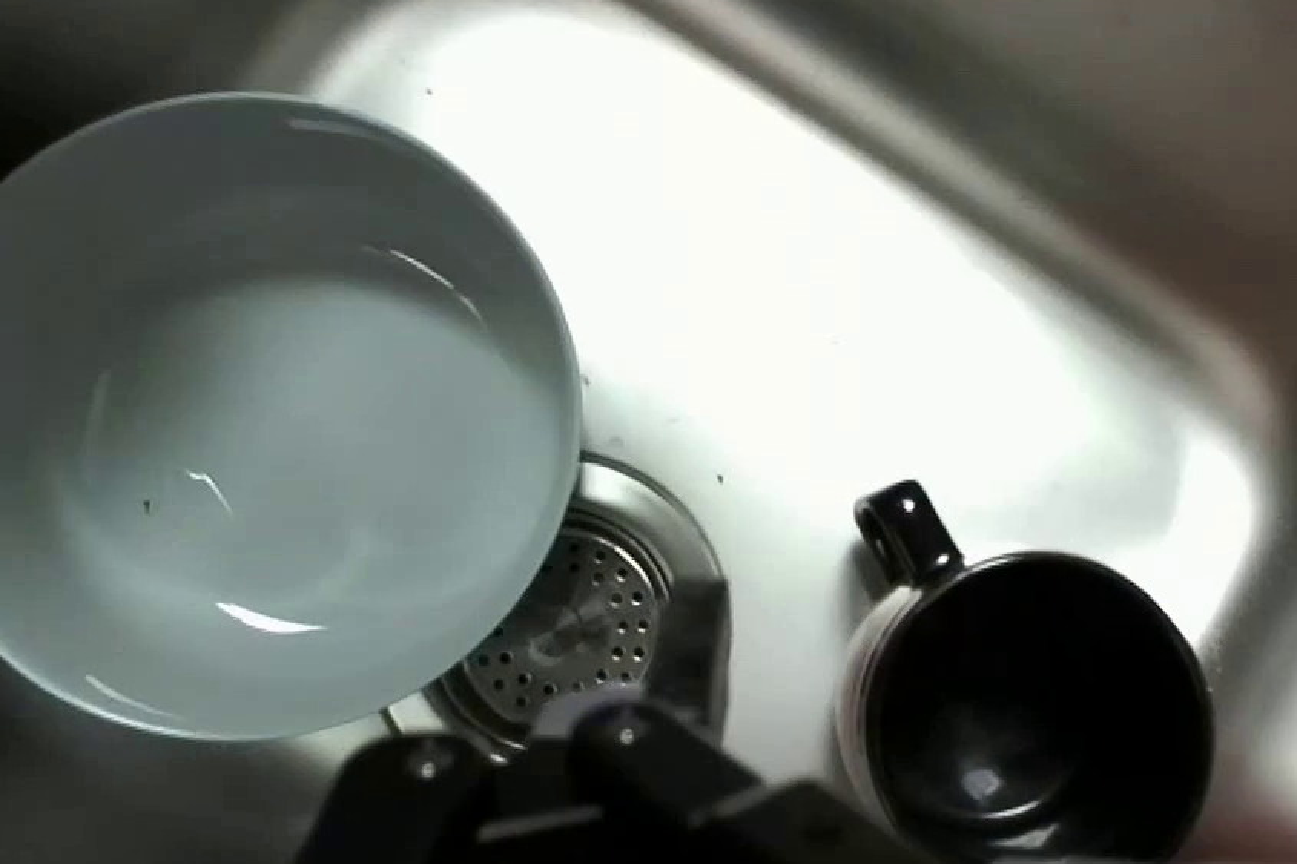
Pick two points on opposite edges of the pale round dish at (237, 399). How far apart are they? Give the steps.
Actual size ≈ 17.9 cm
Edges: (54, 146), (415, 688)
Size in the image = √((415 − 54)² + (688 − 146)²) = 651 px
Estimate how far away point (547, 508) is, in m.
0.352
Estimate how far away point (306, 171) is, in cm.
34.4
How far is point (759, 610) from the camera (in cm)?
38.4
